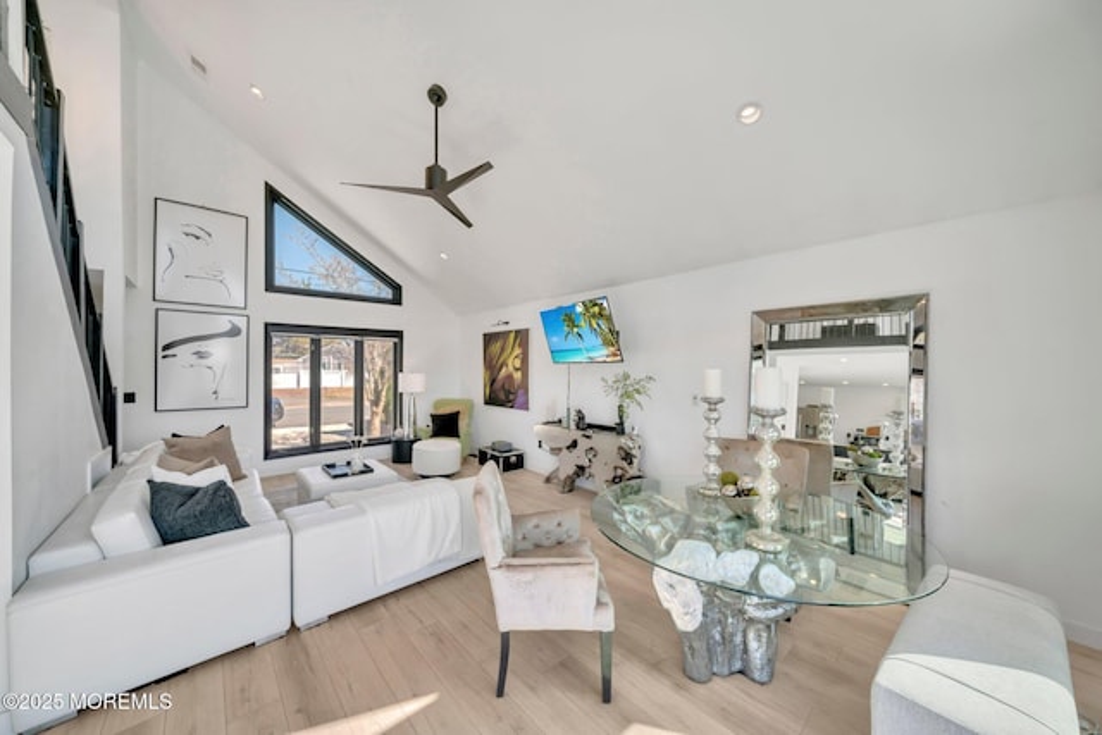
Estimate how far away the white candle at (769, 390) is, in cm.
186.0
